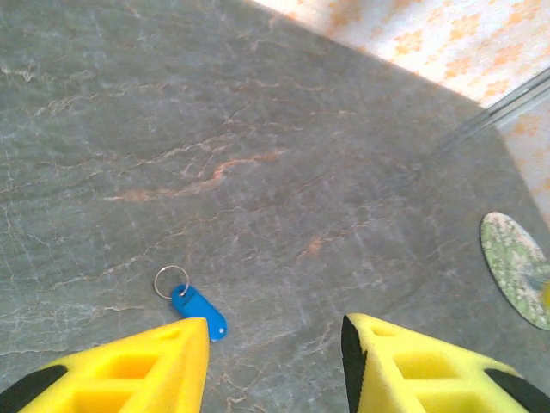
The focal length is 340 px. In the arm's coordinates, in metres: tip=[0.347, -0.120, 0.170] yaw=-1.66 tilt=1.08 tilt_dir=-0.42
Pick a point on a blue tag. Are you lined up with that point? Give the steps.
Blue tag: pixel (192, 305)
Where the gripper would land if it went straight down: (146, 374)
Error right in the image: about 0.022 m
Error up in the image: about 0.045 m
Image right, in the arm's axes = (cos(yaw), sin(yaw)) = (cos(-1.66), sin(-1.66)) = (-0.089, -0.996)
Image up, in the arm's axes = (-sin(yaw), cos(yaw)) = (0.996, -0.089)
Move = error right * image right + error up * image up = 0.022 * (-0.089, -0.996) + 0.045 * (0.996, -0.089) = (0.043, -0.026) m
New position = tip + move = (0.347, -0.120) + (0.043, -0.026) = (0.390, -0.146) m
Length of the move = sqrt(0.043^2 + (-0.026)^2) = 0.050 m
Lined up (within 0.02 m)? 0.050 >= 0.02, so no
